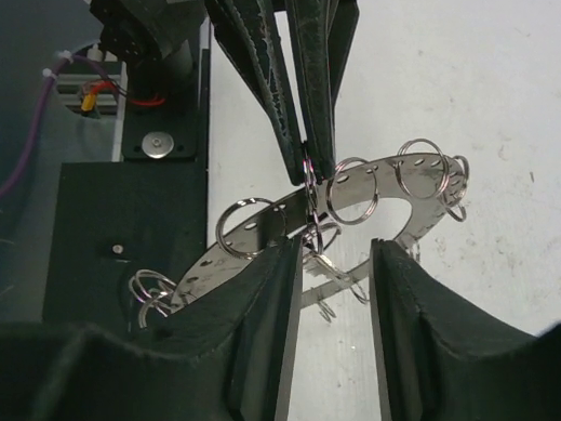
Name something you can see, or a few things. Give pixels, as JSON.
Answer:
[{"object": "keyring", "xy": [351, 192]}]

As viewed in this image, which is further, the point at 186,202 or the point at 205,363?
the point at 186,202

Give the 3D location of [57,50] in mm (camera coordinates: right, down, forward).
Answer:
(-230, -167, 515)

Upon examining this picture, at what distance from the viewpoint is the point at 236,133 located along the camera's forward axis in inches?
19.34

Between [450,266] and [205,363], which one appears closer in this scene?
[205,363]

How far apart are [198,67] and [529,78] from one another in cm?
38.9

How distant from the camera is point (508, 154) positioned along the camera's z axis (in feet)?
1.618

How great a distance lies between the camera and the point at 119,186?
46.3 centimetres

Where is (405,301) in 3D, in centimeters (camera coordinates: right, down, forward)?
(2.6, 1.9, 9.5)

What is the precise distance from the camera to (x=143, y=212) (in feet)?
1.491

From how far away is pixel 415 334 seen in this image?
0.086m

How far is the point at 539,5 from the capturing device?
0.573m

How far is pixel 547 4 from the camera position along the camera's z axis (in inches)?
22.62

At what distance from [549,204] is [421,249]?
16.1 centimetres

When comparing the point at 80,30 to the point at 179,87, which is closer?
the point at 179,87

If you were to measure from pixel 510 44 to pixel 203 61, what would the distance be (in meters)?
0.374

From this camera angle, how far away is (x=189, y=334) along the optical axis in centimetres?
7.7

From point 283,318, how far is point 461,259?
37.4cm
